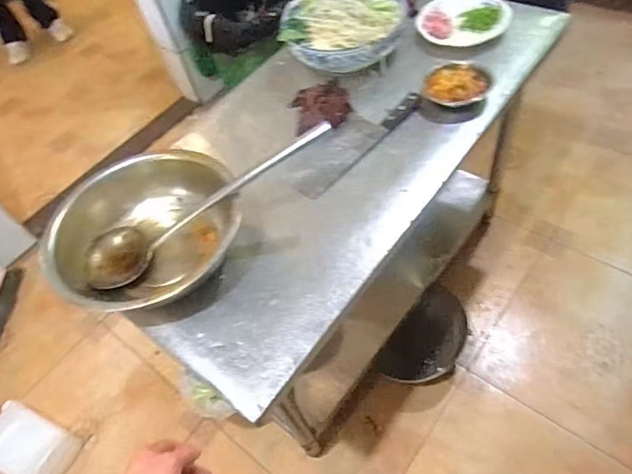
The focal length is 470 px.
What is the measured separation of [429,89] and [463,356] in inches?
36.51

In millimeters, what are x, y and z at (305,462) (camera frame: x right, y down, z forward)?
(-31, 661, 1375)

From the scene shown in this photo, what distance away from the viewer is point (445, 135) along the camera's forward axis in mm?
975

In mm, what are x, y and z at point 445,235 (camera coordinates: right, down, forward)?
(448, -5, 1621)

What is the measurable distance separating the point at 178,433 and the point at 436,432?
2.661 ft

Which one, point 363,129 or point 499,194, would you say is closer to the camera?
point 363,129

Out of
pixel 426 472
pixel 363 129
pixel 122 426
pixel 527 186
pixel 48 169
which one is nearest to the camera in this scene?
pixel 363 129

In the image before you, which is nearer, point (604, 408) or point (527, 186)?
point (604, 408)

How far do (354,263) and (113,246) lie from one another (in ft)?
1.49

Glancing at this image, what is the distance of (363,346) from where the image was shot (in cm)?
138.9

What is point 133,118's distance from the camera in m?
2.72

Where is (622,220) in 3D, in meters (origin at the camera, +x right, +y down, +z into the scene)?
(1.218, -0.066, 1.847)

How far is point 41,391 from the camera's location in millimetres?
1637

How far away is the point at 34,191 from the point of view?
2243 mm

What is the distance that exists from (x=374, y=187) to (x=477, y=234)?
3.176 feet

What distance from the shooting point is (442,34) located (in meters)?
1.16

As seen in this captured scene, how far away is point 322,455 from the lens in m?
1.39

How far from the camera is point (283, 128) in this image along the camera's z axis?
3.549 ft

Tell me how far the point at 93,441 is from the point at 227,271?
1.06 metres

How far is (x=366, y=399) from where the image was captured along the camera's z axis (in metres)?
1.47

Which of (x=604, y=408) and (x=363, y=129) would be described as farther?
(x=604, y=408)

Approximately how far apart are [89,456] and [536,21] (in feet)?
5.94

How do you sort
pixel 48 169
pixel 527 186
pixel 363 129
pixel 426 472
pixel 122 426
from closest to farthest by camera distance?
pixel 363 129
pixel 426 472
pixel 122 426
pixel 527 186
pixel 48 169
